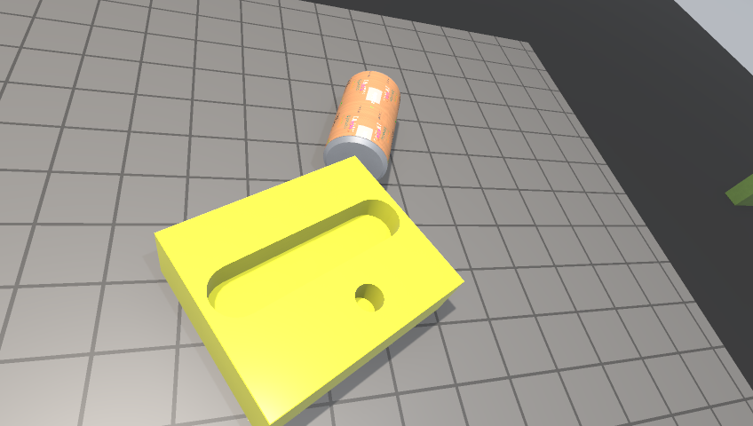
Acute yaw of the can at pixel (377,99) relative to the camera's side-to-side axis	81 deg
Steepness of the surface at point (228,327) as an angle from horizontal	0 deg
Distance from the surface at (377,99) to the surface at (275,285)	225 mm
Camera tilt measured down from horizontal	49 deg
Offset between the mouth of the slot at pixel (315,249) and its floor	25 mm
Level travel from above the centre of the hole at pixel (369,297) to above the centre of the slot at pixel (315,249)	56 mm
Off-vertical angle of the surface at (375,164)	0 deg
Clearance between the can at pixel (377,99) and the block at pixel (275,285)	11 mm
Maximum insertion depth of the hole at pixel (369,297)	25 mm
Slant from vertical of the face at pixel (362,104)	72 deg
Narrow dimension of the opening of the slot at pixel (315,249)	41 mm
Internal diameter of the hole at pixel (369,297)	23 mm
